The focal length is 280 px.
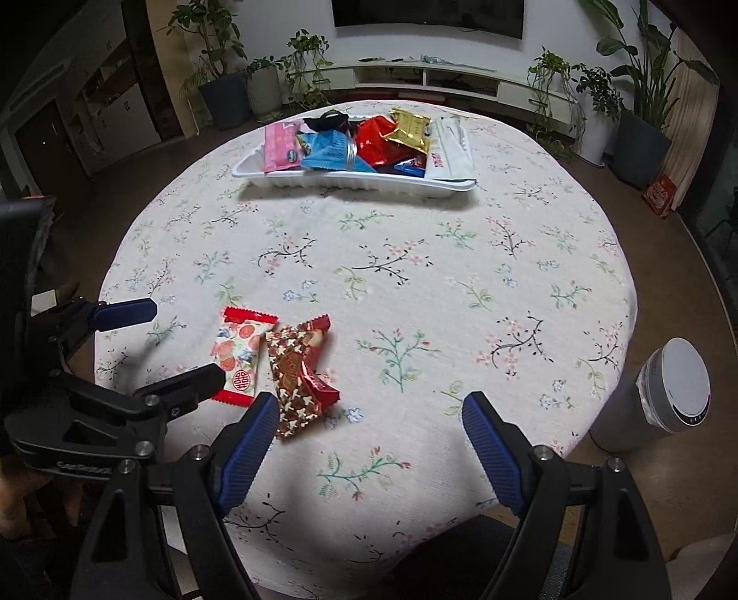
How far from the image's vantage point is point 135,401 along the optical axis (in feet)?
0.28

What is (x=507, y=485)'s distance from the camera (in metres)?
0.07

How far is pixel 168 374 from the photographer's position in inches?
6.79

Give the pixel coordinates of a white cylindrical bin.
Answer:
(664,397)

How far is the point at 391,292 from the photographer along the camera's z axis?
0.21 metres

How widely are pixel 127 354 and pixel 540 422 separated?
1.089 ft

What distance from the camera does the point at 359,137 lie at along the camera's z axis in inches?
10.88

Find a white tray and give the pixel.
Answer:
[351, 183]

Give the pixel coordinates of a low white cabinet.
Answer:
(438, 76)

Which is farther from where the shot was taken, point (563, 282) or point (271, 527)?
point (563, 282)

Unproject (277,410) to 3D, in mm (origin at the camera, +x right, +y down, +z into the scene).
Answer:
(-39, 38, 112)

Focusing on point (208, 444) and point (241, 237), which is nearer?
point (208, 444)

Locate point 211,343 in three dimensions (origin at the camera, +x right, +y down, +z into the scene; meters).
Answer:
(-0.120, 0.017, 0.191)

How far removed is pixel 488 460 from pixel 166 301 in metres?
0.28

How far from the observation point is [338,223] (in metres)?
0.25

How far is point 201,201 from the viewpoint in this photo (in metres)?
0.31

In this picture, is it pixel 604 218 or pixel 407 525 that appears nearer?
pixel 407 525

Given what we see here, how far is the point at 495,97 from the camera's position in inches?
49.40

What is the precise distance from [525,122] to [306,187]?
204.6 centimetres

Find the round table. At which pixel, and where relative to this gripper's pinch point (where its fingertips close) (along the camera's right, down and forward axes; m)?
[461, 277], offset (0.070, -0.070, 0.081)

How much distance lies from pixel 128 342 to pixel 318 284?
194mm
